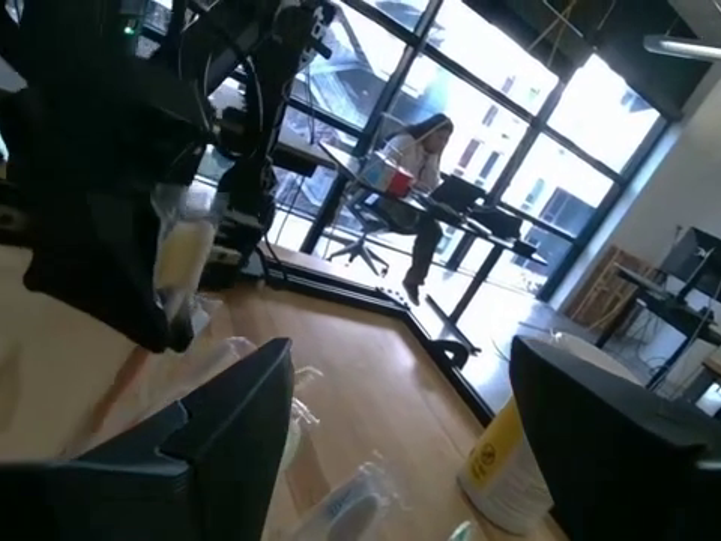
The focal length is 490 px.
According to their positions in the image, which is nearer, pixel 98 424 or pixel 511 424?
pixel 98 424

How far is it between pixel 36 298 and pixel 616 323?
421.5 centimetres

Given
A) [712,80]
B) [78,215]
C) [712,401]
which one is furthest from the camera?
[712,80]

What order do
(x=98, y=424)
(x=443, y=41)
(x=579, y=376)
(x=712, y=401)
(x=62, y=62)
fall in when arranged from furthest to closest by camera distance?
1. (x=443, y=41)
2. (x=712, y=401)
3. (x=98, y=424)
4. (x=62, y=62)
5. (x=579, y=376)

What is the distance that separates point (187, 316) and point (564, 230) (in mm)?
5514

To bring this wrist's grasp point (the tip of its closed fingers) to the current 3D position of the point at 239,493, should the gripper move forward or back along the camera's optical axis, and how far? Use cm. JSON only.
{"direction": "back", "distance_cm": 3.7}

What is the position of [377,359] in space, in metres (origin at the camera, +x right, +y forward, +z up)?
(0.027, 0.758, -0.139)

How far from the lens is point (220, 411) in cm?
6.9

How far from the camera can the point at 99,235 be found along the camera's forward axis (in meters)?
0.21

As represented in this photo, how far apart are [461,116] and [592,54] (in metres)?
1.34

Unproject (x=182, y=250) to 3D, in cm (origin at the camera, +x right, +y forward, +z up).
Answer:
(-8.6, 23.5, 1.0)

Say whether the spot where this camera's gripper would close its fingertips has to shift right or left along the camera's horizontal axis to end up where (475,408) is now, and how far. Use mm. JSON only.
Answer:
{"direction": "right", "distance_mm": 170}

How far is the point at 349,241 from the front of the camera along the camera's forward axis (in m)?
3.59

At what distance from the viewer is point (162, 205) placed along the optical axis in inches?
9.67

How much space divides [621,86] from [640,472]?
5.41m

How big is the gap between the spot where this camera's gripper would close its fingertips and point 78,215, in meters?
0.18

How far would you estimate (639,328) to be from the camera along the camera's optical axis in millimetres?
4179

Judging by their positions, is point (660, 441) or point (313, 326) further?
point (313, 326)

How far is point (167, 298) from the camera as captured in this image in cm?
21.9

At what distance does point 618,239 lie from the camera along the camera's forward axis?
16.962 ft

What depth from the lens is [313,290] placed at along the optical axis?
0.85m

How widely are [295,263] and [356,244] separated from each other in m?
2.71

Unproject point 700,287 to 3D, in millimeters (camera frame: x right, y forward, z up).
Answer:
(2236, 3141, -114)

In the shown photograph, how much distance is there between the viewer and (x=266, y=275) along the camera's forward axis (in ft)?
2.60

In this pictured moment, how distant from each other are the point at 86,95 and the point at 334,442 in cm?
41.9

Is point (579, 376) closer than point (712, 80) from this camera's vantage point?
Yes

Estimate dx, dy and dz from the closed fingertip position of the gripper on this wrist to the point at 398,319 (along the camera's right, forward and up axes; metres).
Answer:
(0.064, 0.845, -0.077)
